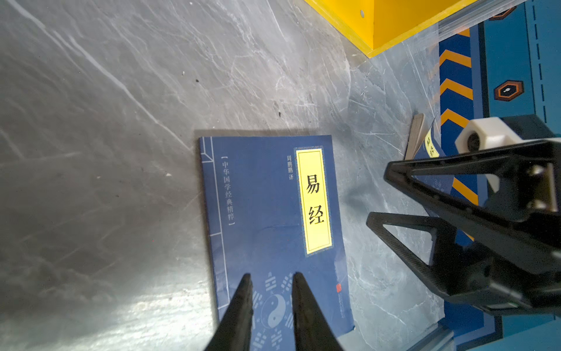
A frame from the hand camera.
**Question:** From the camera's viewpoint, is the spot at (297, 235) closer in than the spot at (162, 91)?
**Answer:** No

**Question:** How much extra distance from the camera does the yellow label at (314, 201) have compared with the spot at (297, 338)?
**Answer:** 11.4 cm

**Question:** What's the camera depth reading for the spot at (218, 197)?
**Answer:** 14.6 cm

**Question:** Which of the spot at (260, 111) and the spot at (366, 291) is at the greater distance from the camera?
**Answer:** The spot at (366, 291)

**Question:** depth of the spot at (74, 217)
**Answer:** 10.7 cm

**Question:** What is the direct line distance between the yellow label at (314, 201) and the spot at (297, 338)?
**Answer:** 12.4 cm

